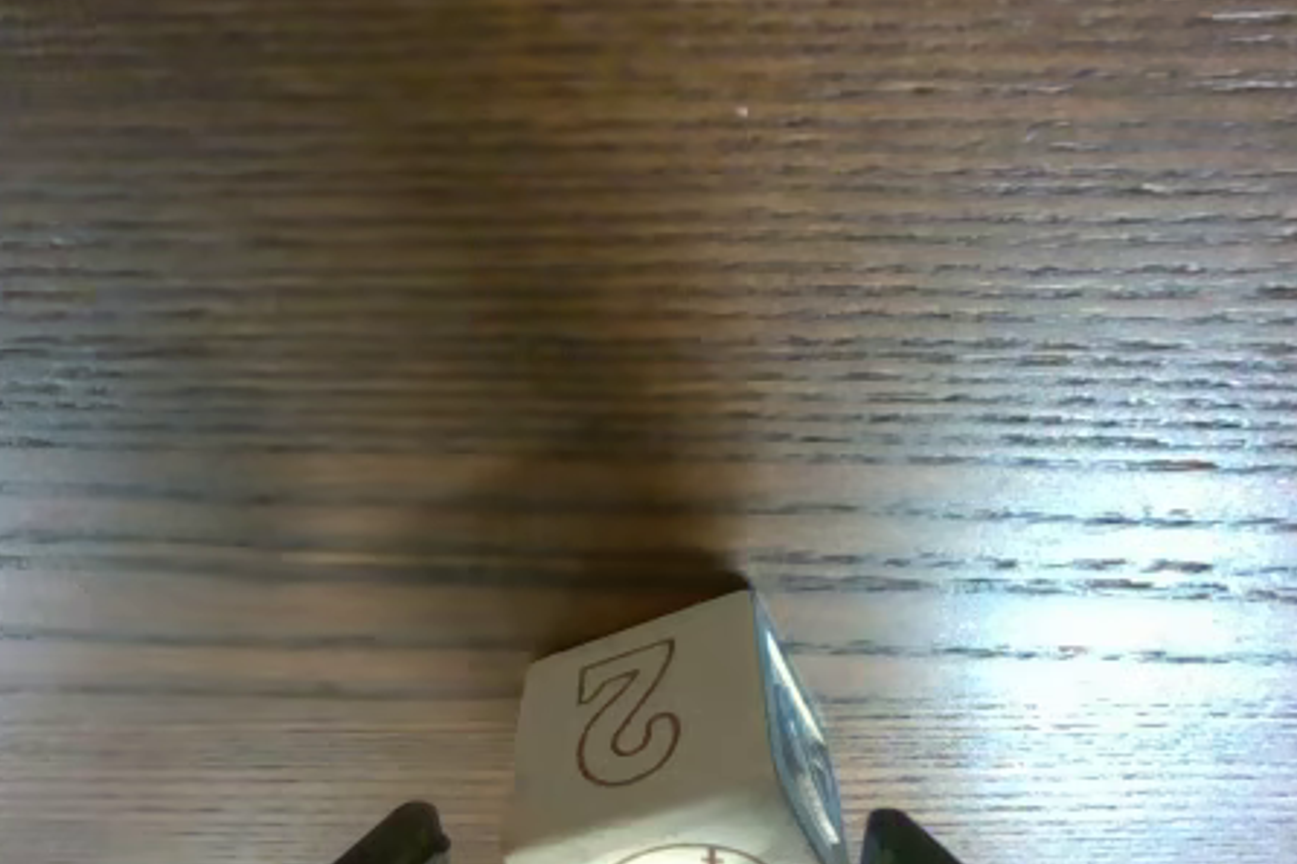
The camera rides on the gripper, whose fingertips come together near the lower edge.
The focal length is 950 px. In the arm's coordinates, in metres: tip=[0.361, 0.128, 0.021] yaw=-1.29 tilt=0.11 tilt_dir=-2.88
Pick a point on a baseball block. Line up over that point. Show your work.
Baseball block: pixel (670, 818)
Spot straight below the gripper: (644, 854)
Error right in the image ≈ 0.003 m
Error up in the image ≈ 0.006 m
Image right, in the arm's axes = (cos(yaw), sin(yaw)) = (cos(-1.29), sin(-1.29)) = (0.277, -0.961)
Image up, in the arm's axes = (-sin(yaw), cos(yaw)) = (0.961, 0.277)
Move = error right × image right + error up × image up = 0.003 × (0.277, -0.961) + 0.006 × (0.961, 0.277) = (0.007, -0.001) m
New position = tip + move = (0.361, 0.128) + (0.007, -0.001) = (0.368, 0.127) m
Length of the move = √(0.007² + (-0.001)²) = 0.007 m
Already lined up (within 0.02 m)? 0.007 < 0.02, so yes
